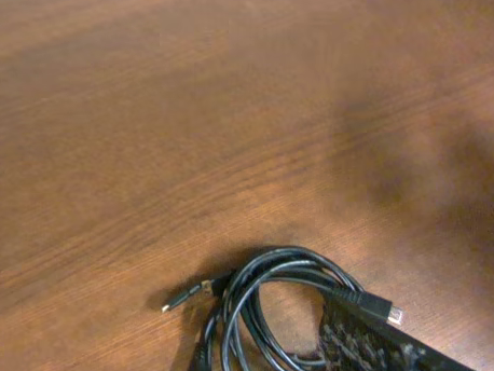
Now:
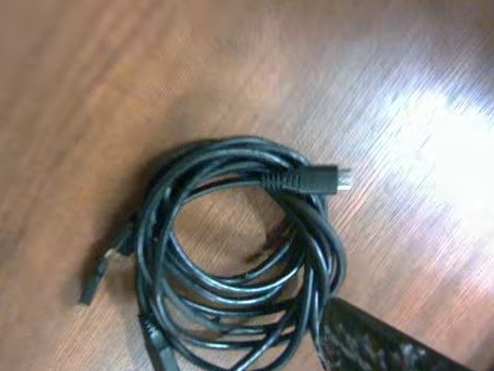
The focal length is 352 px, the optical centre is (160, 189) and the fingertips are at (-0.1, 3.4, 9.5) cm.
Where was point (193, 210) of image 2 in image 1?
[270, 293]
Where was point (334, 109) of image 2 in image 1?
[398, 283]
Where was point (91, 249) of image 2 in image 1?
[188, 278]
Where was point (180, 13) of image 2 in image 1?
[313, 180]
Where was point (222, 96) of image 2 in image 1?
[320, 235]
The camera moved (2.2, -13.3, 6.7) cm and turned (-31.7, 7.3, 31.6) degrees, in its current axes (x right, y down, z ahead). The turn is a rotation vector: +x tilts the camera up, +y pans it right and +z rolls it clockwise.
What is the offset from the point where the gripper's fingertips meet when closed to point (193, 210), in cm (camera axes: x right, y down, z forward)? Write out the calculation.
Same point in image 1: (270, 293)
Lens distortion: small
Without the rotation = (270, 293) rotated by (31.7, -7.3, -31.6) degrees = (210, 41)
Shift in y = 41 - 210 = -169 px
Pixels from centre = 41 - 189 = -148 px
Depth = (focal length * move down - pixels from centre * move ahead) / shift = (352 * (-13.3) - (-148) * 6.7) / (-169) = (-4681.6 - (-991.6)) / (-169) = -3690 / (-169) = 21.8 cm
Right of the camera = (x - centre x) * depth / focal length = (193 - 160) * 21.8 / 352 = 2.0 cm
Down from the camera = (y - centre y) * depth / focal length = (210 - 189) * 21.8 / 352 = 1.3 cm
Offset = (right, down, depth) - fingertips = (2.0, 1.3, 21.8) - (-0.1, 3.4, 9.5) = (2.1, -2.1, 12.3) cm
Between the fingers? no
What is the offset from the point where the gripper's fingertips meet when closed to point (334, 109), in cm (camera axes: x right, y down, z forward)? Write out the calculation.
Same point in image 1: (398, 283)
Lens distortion: small
Without the rotation = (398, 283) rotated by (31.7, -7.3, -31.6) degrees = (319, -41)
Shift in y = -41 - 109 = -150 px
Pixels from centre = -41 - 189 = -230 px
Depth = (focal length * move down - pixels from centre * move ahead) / shift = (352 * (-13.3) - (-230) * 6.7) / (-150) = (-4681.6 - (-1541)) / (-150) = -3140.6 / (-150) = 20.9 cm
Right of the camera ~ 10.5 cm
Down from the camera ~ -4.8 cm
Offset = (right, down, depth) - fingertips = (10.5, -4.8, 20.9) - (-0.1, 3.4, 9.5) = (10.6, -8.2, 11.4) cm
Between the fingers? no
